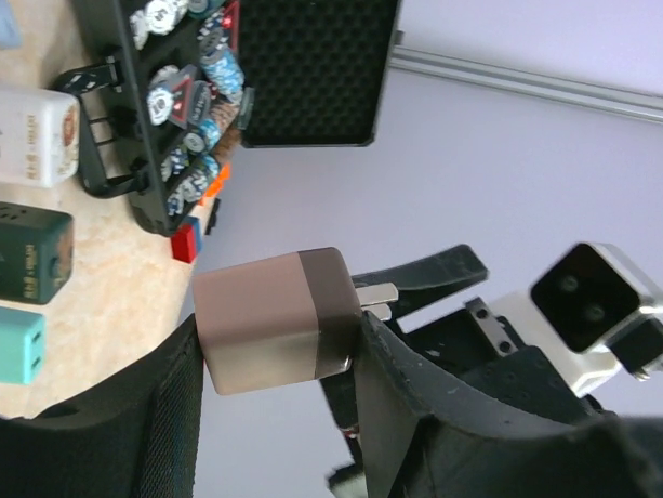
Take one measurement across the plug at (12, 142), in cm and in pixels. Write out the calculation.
Actual span ≈ 5.9 cm
Endpoints: (8, 182), (20, 86)
Span in the image = √((20 − 8)² + (182 − 86)²) = 97 px
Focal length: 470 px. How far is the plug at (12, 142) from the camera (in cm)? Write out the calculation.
Depth = focal length × actual span ÷ span in the image = 470 × 5.9 ÷ 97 = 28.6 cm
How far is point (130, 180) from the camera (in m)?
0.49
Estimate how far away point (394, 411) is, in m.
0.09
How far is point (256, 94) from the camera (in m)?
0.66
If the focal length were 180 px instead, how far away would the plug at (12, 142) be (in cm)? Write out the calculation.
Depth = focal length × actual span ÷ span in the image = 180 × 5.9 ÷ 97 = 10.9 cm
